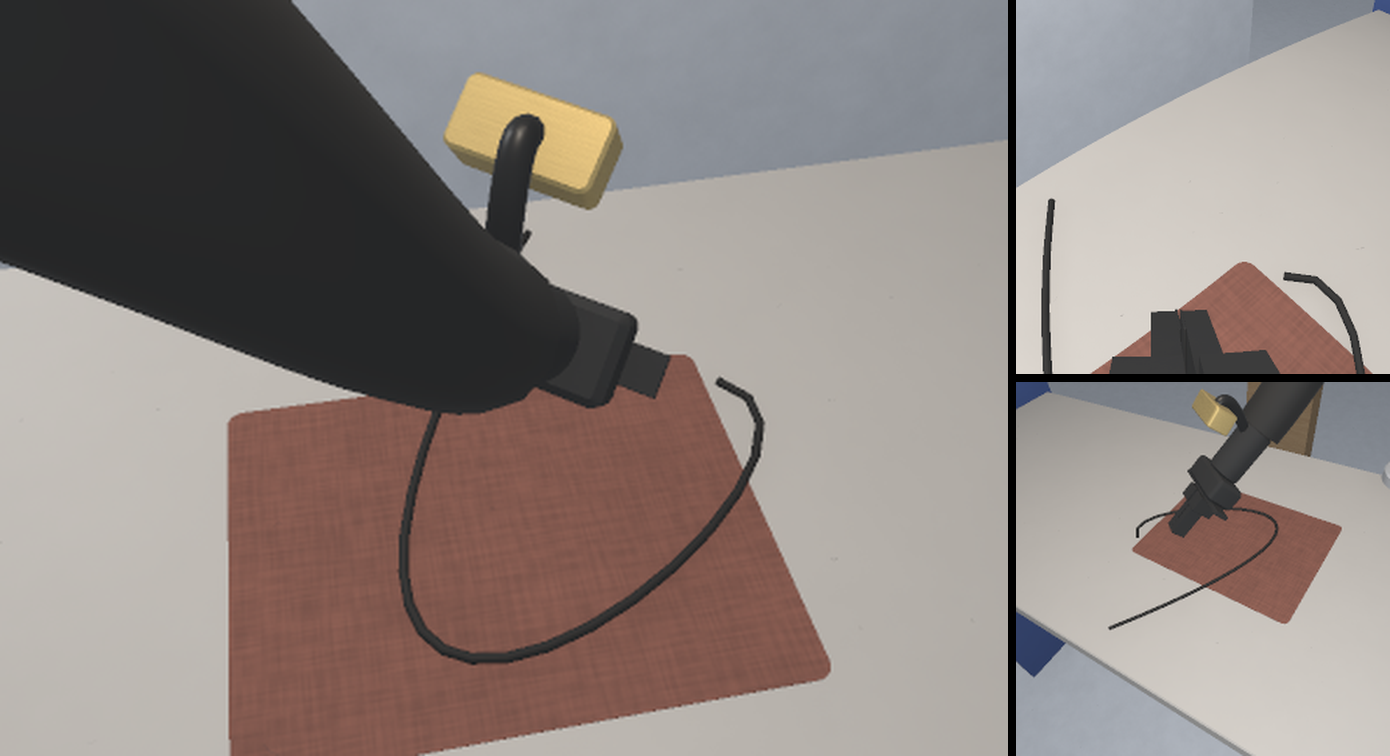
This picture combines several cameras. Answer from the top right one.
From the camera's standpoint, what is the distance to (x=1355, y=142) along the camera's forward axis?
33.5cm

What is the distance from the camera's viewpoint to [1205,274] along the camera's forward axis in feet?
0.771

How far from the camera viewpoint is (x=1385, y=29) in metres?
0.555

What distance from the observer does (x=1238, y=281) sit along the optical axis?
9.14 inches

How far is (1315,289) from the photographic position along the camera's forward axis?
230 millimetres

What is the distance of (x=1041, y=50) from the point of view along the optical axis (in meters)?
0.550

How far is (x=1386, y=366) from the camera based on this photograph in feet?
0.634

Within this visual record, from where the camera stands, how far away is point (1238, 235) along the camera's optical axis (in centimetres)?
25.7

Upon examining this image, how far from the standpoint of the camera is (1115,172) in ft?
0.970

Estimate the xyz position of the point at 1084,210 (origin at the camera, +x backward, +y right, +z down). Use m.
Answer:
(-0.268, -0.086, 0.017)
